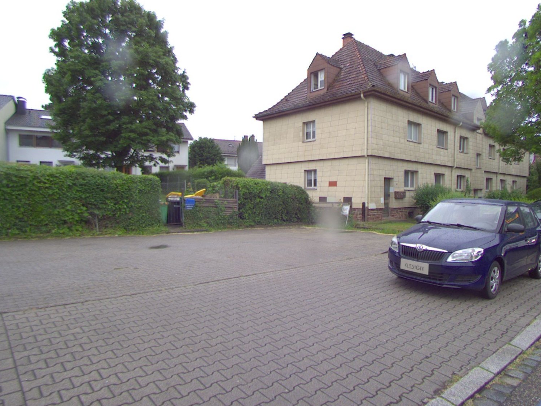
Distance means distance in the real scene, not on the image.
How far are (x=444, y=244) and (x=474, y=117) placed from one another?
2504 centimetres

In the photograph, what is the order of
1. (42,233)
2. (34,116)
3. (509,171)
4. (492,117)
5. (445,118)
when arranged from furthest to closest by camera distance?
(34,116)
(509,171)
(445,118)
(492,117)
(42,233)

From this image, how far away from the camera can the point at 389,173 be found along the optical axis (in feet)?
60.2

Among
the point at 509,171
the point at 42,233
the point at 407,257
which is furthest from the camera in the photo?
the point at 509,171

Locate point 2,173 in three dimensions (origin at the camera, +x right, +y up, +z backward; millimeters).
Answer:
(-7486, 780, -10256)

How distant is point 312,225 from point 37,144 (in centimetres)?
3548

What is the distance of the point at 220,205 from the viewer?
14785mm

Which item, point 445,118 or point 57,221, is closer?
point 57,221

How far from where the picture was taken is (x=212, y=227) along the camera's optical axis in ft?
46.1

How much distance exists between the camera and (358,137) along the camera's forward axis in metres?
17.6

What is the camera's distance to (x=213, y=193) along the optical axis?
16.0m

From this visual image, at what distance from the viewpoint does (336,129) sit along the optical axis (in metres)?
18.7

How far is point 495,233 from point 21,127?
43422mm

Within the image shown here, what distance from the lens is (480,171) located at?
87.3ft

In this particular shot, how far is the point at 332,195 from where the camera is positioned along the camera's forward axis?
752 inches

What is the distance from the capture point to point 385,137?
17.8m

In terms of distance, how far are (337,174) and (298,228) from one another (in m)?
4.57

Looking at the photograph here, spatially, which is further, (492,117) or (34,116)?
(34,116)

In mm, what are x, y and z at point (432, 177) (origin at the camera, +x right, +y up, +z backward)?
(9959, 1514, -21628)

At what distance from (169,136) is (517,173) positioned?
104ft

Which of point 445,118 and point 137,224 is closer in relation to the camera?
point 137,224

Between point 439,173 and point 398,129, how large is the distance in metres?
6.75

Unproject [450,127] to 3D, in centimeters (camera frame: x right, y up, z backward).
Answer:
(1167, 470, -2281)
